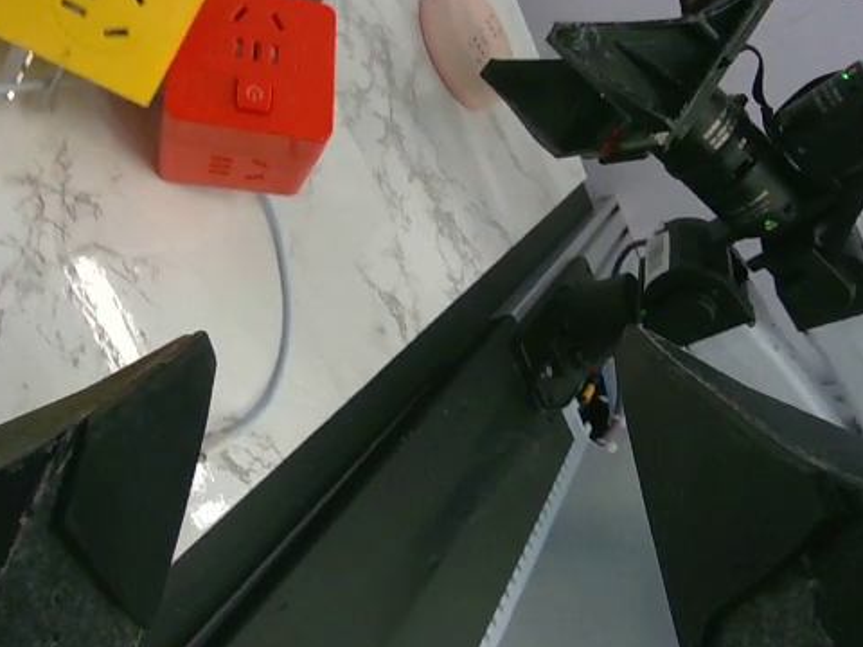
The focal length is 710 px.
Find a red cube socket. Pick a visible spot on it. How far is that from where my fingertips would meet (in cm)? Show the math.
Where the fingertips would meet: pixel (412, 342), depth ≈ 14.9 cm
Red cube socket: pixel (249, 103), depth ≈ 24.2 cm
Ahead = object depth - fingertip depth = 24.2 - 14.9 = 9.3 cm
Right of the fingertips ≈ -5.7 cm
Down from the fingertips ≈ -7.1 cm
Total distance = √(ahead² + right² + down²) = √(9.3² + (-5.7)² + (-7.1)²) = 13.0 cm
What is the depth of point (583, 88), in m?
0.463
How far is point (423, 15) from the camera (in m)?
0.522
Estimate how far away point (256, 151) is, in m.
0.260
